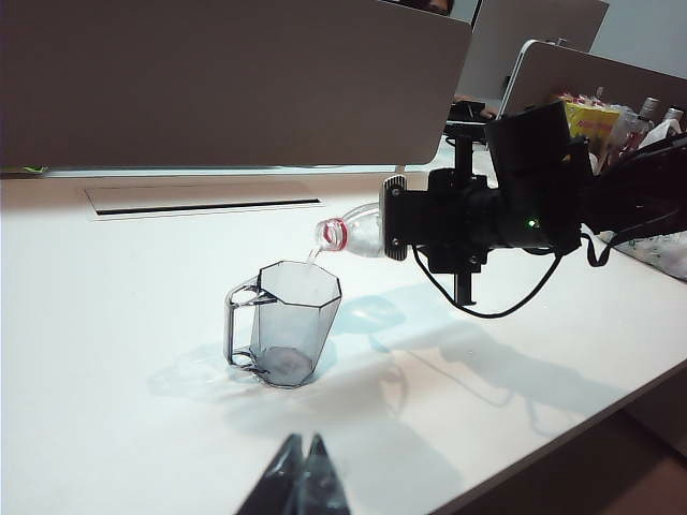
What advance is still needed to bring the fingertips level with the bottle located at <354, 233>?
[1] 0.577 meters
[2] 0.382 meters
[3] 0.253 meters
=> [2]
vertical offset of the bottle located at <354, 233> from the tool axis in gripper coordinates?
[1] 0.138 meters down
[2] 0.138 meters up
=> [1]
